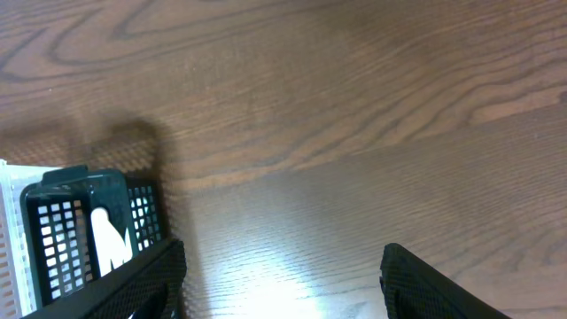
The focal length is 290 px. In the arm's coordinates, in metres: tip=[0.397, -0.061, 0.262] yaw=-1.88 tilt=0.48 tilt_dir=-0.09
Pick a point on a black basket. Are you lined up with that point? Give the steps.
Black basket: at (59, 199)
Going straight down, the gripper lands at: (307, 194)
Offset right in the picture ~ -0.307 m
Offset up in the picture ~ -0.008 m
Picture right, in the arm's axes = (cos(yaw), sin(yaw)) = (cos(-1.88), sin(-1.88)) = (-0.304, -0.953)
Picture up, in the arm's axes = (-sin(yaw), cos(yaw)) = (0.953, -0.304)
Move = offset right * picture right + offset up * picture up = -0.307 * (-0.304, -0.953) + (-0.008) * (0.953, -0.304) = (0.086, 0.295) m
New position = tip + move = (0.397, -0.061) + (0.086, 0.295) = (0.483, 0.234) m
Distance to move = sqrt(0.086**2 + 0.295**2) = 0.307 m
Lined up (within 0.02 m)? 0.307 >= 0.02, so no
